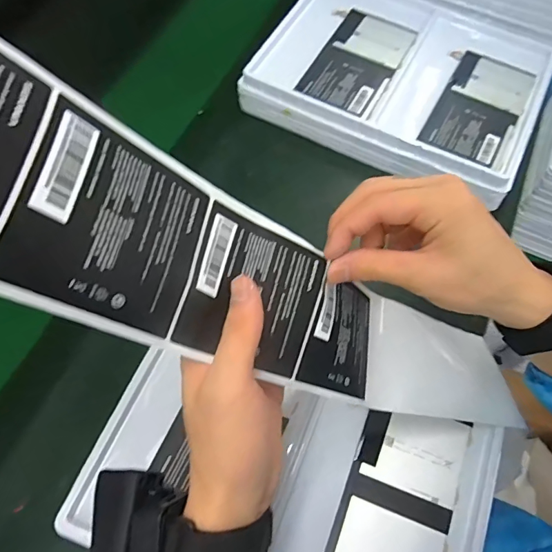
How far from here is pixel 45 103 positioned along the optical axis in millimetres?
185

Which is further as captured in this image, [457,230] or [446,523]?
[446,523]

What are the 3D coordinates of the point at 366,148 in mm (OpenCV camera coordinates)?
(106, -144, 513)

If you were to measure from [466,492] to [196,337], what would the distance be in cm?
27.9

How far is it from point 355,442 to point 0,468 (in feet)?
0.975

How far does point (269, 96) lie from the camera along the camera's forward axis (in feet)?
1.729

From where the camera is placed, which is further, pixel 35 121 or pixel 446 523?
pixel 446 523

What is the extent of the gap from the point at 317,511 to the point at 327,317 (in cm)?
18.6

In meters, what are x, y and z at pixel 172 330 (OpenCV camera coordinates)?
(-0.050, 0.028, 0.222)

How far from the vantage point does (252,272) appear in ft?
0.837

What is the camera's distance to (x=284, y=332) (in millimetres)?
260

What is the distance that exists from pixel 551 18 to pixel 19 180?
0.627 metres

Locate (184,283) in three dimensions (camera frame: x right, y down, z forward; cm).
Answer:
(-4.5, 0.5, 22.6)

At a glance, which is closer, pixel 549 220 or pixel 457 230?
pixel 457 230

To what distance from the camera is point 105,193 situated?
0.649 feet

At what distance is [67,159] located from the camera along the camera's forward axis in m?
0.187

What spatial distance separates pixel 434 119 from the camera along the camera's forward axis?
499 millimetres

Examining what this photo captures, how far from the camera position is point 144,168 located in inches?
8.35

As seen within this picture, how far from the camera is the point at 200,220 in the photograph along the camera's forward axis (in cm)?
23.8

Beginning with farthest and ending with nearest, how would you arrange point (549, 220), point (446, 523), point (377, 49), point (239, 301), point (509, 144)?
point (549, 220), point (377, 49), point (509, 144), point (446, 523), point (239, 301)

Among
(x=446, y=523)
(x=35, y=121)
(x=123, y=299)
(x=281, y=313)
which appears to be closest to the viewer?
(x=35, y=121)

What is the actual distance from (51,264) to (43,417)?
263mm

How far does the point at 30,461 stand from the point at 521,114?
1.981 feet
